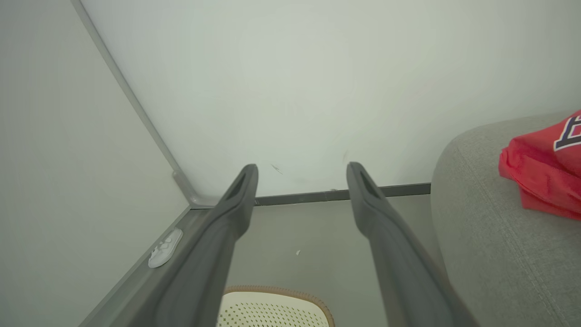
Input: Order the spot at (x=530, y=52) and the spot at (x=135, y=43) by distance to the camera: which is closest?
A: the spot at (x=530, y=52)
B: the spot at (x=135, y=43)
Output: A
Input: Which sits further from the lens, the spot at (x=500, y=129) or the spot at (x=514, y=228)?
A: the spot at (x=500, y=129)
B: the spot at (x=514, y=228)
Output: A
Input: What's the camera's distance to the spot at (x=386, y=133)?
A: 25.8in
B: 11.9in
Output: A
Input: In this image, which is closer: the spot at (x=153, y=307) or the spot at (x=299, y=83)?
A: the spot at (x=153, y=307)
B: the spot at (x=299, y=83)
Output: A
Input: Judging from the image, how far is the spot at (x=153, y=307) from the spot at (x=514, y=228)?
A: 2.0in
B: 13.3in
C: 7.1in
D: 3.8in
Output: B
